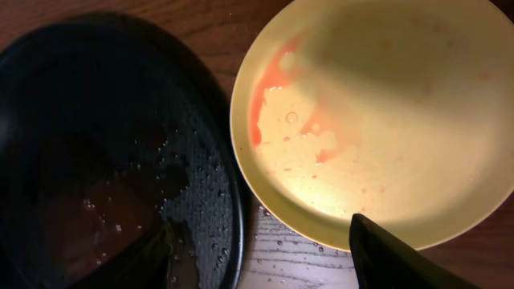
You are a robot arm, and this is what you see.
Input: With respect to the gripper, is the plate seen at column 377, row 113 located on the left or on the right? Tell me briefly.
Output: Relative to the gripper, the plate seen at column 377, row 113 is on the right.
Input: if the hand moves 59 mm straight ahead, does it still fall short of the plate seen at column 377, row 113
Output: yes
